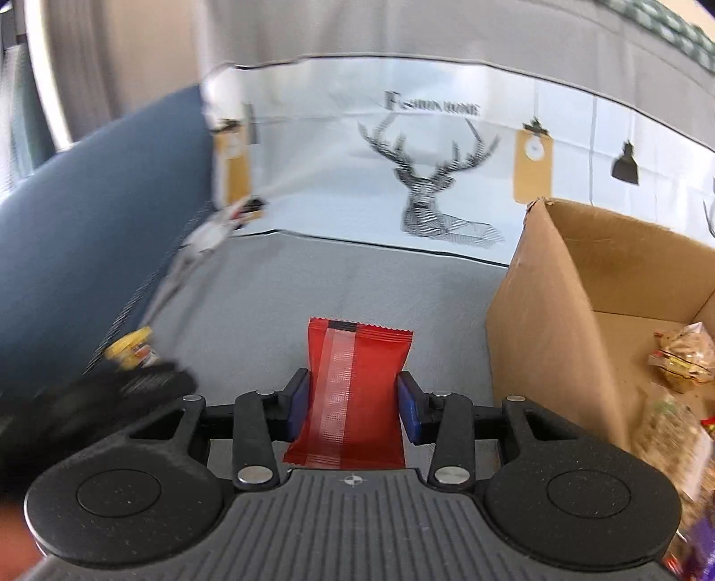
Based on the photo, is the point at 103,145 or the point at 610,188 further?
the point at 610,188

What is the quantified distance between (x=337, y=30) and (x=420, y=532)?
519 millimetres

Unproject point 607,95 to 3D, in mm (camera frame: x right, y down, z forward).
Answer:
(380, -308, 319)

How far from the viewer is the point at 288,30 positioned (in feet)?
1.176

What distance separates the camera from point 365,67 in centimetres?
38.2

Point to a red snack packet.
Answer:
(355, 389)

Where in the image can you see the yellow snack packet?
(132, 349)

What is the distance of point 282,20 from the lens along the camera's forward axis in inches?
13.76

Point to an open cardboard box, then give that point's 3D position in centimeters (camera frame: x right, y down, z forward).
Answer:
(559, 286), at (10.6, -0.7, 14.9)

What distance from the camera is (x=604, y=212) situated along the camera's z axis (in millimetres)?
193

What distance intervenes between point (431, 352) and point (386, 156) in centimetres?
28.1

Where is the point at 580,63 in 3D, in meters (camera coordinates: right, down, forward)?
(0.332, -0.348, 0.310)

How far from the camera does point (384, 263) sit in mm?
343

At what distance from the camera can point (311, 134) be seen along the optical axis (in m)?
0.431

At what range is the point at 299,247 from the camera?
35.9 centimetres

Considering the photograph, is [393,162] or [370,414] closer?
[370,414]

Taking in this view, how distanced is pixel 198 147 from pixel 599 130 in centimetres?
55.5

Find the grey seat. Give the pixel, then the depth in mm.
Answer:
(358,286), 318 mm

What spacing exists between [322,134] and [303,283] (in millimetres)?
242

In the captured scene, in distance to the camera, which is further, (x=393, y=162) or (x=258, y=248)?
(x=393, y=162)

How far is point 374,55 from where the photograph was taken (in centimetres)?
37.2
